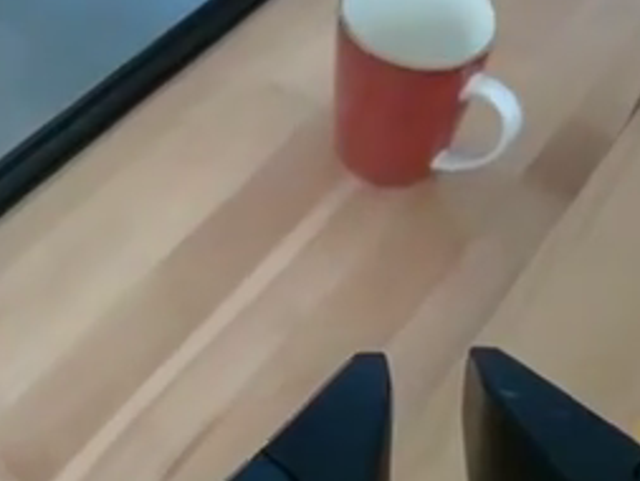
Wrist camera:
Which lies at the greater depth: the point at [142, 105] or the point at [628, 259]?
The point at [142, 105].
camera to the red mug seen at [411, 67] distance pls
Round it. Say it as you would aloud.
Eighteen inches.
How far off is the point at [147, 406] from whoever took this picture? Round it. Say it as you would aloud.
Eighteen inches.
